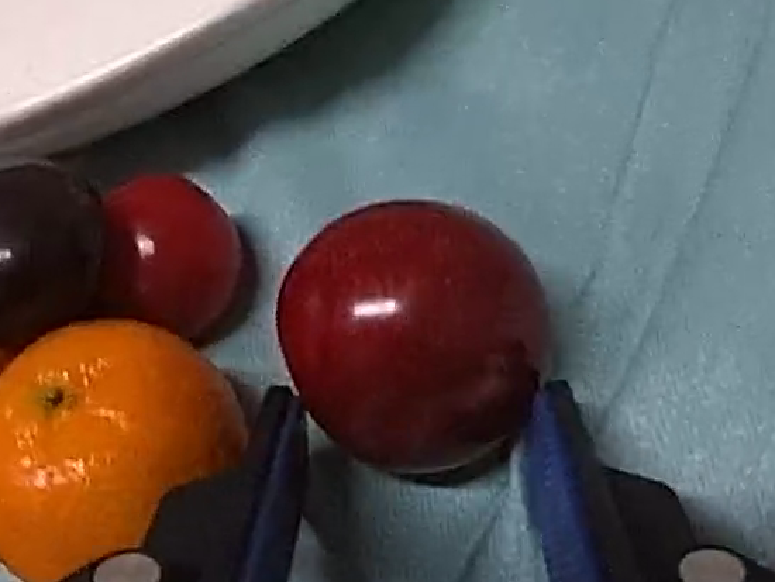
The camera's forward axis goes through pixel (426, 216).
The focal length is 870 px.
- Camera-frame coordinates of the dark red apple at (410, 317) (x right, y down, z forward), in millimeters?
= (-1, 16, 110)
